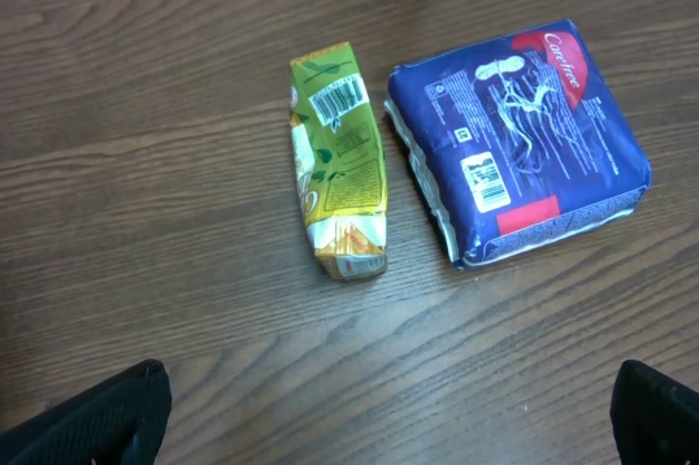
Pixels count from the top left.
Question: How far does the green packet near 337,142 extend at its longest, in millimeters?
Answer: It measures roughly 137 millimeters.

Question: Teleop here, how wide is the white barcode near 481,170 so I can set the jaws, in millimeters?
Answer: That'd be about 19 millimeters.

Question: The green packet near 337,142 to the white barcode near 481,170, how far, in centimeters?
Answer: That's roughly 8.3 centimeters.

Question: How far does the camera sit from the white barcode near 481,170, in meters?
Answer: Maybe 0.236 meters.

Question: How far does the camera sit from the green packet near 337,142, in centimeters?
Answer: 24.0 centimeters or so.

